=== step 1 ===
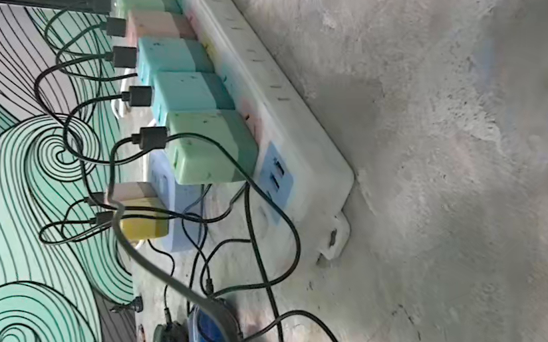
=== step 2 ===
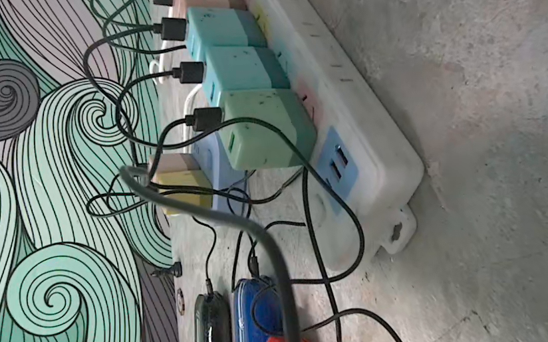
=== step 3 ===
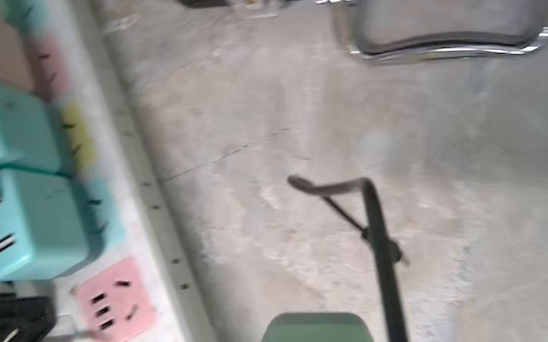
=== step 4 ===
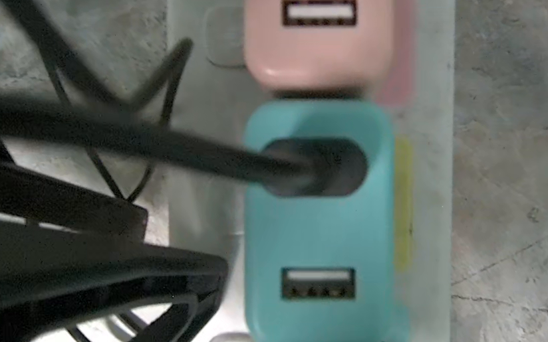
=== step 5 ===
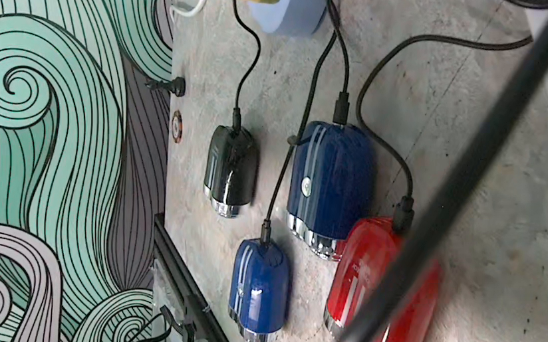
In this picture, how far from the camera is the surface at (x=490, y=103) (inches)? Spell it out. Seven inches
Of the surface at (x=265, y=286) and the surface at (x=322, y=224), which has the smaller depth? The surface at (x=322, y=224)
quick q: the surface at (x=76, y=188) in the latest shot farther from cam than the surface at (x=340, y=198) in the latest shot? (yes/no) Yes
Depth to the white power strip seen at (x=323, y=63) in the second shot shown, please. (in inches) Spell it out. Ten inches
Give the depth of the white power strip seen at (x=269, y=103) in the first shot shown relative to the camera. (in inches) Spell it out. Ten inches
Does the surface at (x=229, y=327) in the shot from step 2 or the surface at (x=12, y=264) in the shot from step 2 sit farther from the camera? The surface at (x=12, y=264) in the shot from step 2
